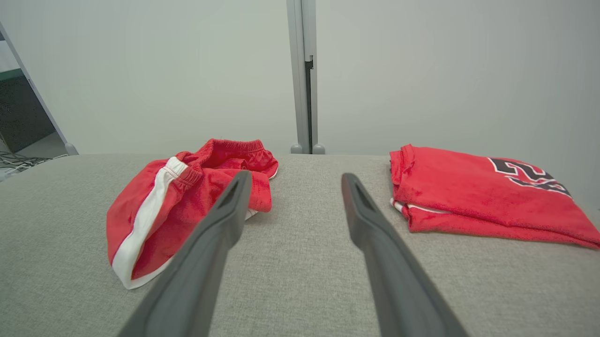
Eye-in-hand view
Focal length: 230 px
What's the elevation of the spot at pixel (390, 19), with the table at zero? 18.3 cm
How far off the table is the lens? 20.2 cm
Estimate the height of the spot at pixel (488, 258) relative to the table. 0.0 cm
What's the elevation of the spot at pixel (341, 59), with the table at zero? 10.2 cm
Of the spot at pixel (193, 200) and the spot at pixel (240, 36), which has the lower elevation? the spot at pixel (193, 200)
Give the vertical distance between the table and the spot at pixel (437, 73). 6.4 cm
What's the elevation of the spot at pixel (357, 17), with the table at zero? 19.1 cm
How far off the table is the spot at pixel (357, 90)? 2.5 cm
